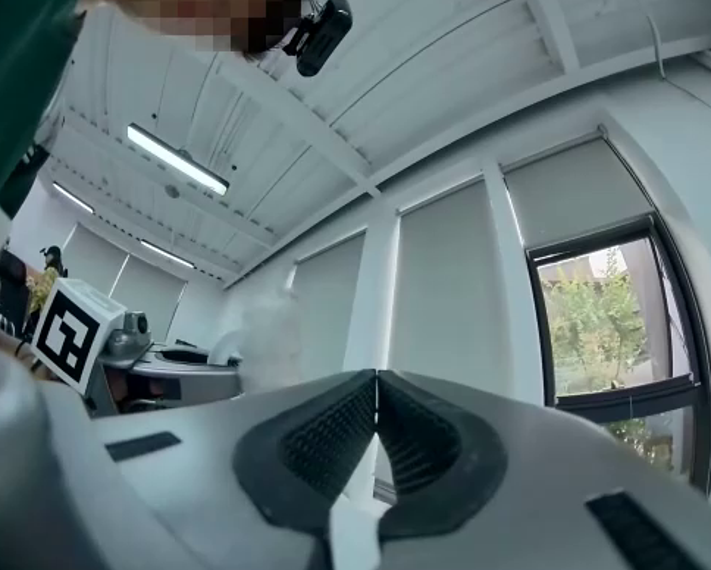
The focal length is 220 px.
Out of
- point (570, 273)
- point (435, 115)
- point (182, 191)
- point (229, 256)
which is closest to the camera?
point (570, 273)

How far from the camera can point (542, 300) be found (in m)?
0.815

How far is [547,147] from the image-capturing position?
0.850 metres

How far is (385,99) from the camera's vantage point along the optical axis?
1095 millimetres

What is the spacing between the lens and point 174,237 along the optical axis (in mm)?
3296

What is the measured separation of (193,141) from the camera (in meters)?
1.559

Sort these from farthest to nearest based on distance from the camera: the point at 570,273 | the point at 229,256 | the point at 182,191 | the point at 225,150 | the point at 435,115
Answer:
1. the point at 229,256
2. the point at 182,191
3. the point at 225,150
4. the point at 435,115
5. the point at 570,273

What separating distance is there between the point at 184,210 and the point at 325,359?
2.815 meters

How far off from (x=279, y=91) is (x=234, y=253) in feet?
10.188

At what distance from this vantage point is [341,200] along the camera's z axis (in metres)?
1.826

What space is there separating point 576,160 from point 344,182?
5.696 feet

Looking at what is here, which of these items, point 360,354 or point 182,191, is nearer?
point 360,354

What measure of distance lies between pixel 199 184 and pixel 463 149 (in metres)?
2.710

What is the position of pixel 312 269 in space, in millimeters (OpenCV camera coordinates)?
(-473, -162, 2399)

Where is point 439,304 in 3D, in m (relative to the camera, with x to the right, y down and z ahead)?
(0.458, 0.116, 1.159)

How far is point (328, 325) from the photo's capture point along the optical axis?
183.3cm

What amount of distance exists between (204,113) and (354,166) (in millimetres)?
1316

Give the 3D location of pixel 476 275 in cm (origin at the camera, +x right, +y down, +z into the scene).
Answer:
(62.4, -3.8, 104.3)

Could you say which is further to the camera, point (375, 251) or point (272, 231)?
point (272, 231)

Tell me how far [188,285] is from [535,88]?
6.271m

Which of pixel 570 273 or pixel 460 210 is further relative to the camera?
pixel 460 210

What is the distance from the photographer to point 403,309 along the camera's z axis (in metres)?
1.346

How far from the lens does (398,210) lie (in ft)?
5.398
